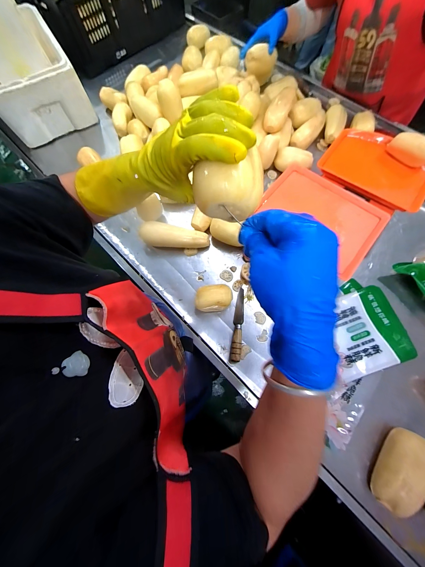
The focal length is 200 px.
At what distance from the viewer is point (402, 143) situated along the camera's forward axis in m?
0.541

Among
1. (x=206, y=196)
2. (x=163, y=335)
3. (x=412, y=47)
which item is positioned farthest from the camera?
(x=412, y=47)

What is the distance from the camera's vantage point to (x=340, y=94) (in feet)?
2.537

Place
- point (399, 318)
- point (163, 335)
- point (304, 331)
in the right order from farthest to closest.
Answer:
point (399, 318) → point (163, 335) → point (304, 331)

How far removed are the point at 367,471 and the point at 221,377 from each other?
798 mm

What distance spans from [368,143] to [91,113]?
0.957 m

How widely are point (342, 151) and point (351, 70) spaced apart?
34.3 centimetres

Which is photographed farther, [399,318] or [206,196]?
[399,318]

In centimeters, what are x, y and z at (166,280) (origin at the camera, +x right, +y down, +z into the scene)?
(-13.9, -0.8, 60.7)

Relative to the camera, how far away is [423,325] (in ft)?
1.755

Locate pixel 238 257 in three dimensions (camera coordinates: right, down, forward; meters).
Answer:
(0.081, -0.081, 0.631)

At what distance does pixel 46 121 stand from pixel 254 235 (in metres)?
0.973

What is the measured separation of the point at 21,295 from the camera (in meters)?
0.172

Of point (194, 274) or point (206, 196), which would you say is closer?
point (206, 196)

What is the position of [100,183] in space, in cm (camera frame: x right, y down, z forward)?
(-16.3, -14.5, 29.4)

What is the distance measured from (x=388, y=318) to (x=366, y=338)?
3.27 inches

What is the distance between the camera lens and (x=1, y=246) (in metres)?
0.183

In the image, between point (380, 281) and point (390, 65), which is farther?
point (390, 65)

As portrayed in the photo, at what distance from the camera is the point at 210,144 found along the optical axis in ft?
0.623

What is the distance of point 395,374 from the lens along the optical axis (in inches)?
20.07

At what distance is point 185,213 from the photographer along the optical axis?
27.86 inches

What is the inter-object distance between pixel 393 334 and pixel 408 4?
85.8cm

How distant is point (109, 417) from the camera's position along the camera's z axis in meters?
0.185
